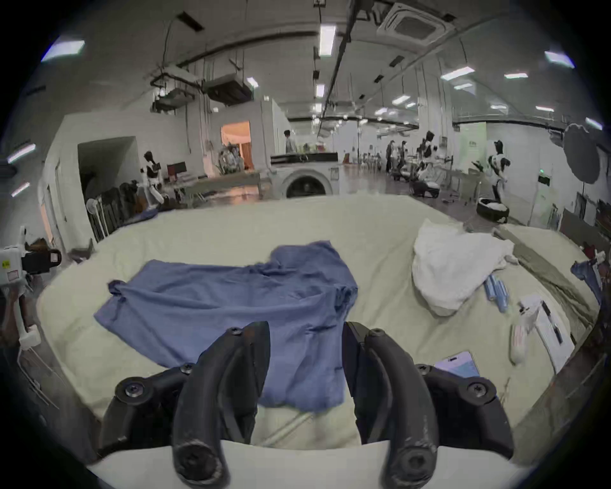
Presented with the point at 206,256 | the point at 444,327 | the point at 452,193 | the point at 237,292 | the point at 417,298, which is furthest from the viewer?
the point at 452,193

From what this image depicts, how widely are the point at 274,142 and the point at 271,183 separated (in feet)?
16.755

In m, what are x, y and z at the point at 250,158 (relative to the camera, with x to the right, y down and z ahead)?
(-1.961, -3.074, 5.767)

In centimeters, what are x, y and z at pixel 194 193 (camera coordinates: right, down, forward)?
(-96.6, -44.6, 134.2)

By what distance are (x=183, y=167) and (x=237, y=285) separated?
20.224 feet

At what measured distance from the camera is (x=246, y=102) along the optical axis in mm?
4811

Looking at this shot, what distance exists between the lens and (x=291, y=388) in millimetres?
158

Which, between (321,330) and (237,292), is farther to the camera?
(237,292)

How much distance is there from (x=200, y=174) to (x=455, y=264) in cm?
670.3

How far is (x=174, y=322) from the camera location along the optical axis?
0.259 metres

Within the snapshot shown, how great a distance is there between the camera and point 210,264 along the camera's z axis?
43.4cm

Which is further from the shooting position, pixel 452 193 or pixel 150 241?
pixel 452 193

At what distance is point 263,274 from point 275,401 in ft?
0.852

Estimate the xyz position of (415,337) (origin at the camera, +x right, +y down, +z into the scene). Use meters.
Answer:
(0.164, 0.138, 0.215)

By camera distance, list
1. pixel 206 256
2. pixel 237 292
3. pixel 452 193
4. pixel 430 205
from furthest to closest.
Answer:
1. pixel 452 193
2. pixel 430 205
3. pixel 206 256
4. pixel 237 292

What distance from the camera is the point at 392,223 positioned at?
0.598 meters

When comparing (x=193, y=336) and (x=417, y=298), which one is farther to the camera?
(x=417, y=298)

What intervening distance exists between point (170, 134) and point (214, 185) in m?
5.447

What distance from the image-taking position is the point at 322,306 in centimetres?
28.1

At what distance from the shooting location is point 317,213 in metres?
0.724

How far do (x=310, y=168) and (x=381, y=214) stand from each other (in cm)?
93.5

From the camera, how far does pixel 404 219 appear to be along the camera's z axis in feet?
2.055
